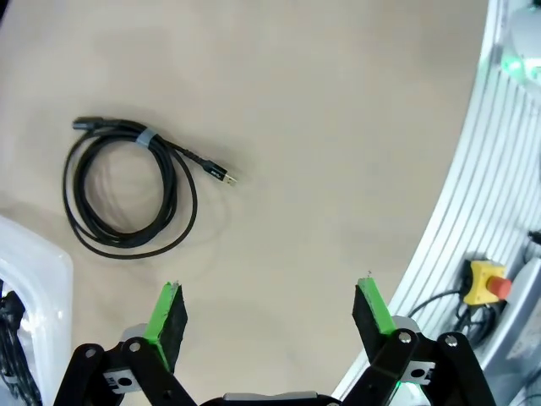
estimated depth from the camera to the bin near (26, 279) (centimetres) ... 21
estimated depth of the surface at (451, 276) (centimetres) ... 52
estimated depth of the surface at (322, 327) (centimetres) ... 35
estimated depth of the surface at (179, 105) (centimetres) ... 28
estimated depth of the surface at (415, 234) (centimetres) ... 33
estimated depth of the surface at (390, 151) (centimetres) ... 30
